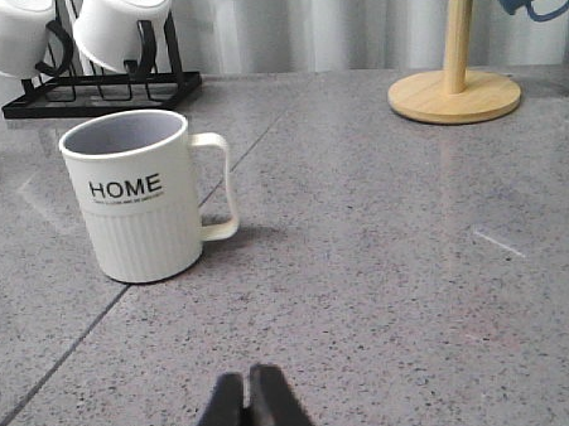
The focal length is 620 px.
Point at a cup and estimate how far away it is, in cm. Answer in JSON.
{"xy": [139, 195], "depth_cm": 38.6}
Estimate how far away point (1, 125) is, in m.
0.763
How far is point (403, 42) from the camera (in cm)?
75.6
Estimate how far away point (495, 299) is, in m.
0.365
